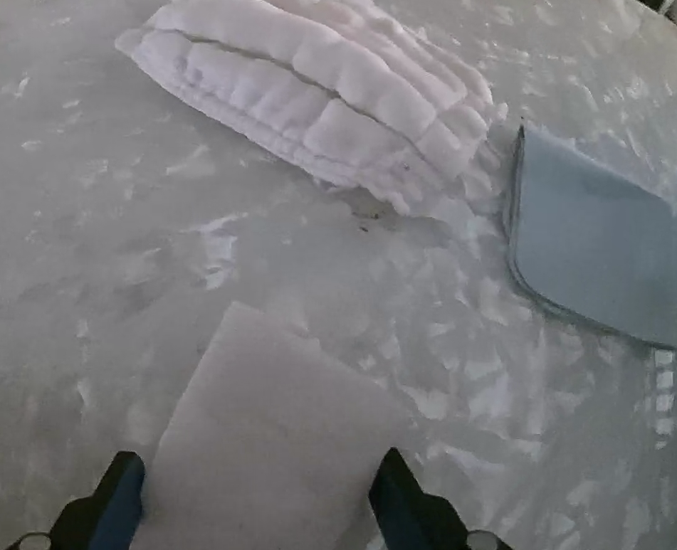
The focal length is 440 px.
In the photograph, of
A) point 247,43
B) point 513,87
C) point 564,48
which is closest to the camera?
point 247,43

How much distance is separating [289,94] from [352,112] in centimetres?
1.9

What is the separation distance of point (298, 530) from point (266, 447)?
0.022m

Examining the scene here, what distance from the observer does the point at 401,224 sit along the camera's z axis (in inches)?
4.84

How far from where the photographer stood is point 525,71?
0.533 feet

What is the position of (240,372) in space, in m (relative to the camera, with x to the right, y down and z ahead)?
(-0.024, 0.024, 0.104)

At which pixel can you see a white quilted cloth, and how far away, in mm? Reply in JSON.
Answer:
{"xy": [312, 81], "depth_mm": 117}

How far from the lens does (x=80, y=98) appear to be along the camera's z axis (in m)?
0.136

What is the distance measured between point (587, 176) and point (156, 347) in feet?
0.511

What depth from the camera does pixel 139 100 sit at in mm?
136

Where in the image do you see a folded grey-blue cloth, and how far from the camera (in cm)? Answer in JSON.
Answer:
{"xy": [590, 237], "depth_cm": 12.9}

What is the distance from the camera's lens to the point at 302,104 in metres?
0.117

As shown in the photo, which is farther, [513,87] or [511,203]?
[513,87]

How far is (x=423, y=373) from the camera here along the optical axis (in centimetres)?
10.9

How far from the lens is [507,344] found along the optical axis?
115mm

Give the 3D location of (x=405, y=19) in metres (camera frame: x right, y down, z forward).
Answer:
(0.034, -0.111, 0.165)

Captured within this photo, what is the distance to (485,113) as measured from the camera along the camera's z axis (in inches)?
5.10

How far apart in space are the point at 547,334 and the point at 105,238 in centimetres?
13.3

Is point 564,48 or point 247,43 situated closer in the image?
point 247,43
